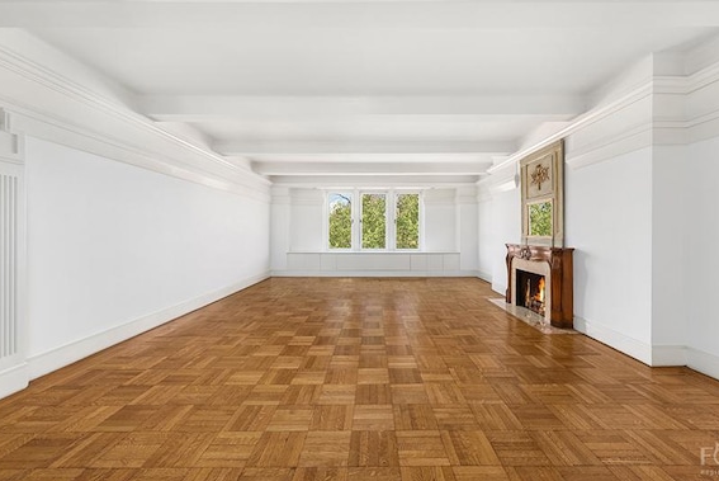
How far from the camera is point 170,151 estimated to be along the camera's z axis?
592 cm

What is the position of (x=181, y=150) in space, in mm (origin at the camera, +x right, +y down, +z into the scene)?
(-2595, -1324, 6250)

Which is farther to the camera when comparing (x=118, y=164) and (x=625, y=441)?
(x=118, y=164)

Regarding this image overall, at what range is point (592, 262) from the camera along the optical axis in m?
4.84

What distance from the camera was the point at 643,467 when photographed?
2160mm

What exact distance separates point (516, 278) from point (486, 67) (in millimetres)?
3981

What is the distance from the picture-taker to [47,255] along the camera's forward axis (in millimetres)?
3740

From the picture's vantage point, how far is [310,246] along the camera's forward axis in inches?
465

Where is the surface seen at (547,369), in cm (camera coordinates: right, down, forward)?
(166, 114, 374)

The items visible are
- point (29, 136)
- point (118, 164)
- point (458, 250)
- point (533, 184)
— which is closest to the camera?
point (29, 136)

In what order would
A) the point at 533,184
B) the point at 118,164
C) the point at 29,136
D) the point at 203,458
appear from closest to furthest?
1. the point at 203,458
2. the point at 29,136
3. the point at 118,164
4. the point at 533,184

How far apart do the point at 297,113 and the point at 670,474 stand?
14.8ft

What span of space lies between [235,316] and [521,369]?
4085 millimetres

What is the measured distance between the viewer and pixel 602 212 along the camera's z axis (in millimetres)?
4624

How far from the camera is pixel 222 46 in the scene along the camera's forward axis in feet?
11.7

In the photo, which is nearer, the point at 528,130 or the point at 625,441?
the point at 625,441

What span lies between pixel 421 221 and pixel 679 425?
9428 millimetres

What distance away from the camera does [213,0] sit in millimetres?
2499

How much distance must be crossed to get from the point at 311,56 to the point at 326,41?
0.35m

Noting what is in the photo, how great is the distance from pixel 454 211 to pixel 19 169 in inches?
393

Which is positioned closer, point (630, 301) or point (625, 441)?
point (625, 441)

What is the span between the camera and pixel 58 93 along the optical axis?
12.5ft

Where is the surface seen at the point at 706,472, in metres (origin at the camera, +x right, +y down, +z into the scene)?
(1.74, 1.16, 2.11)
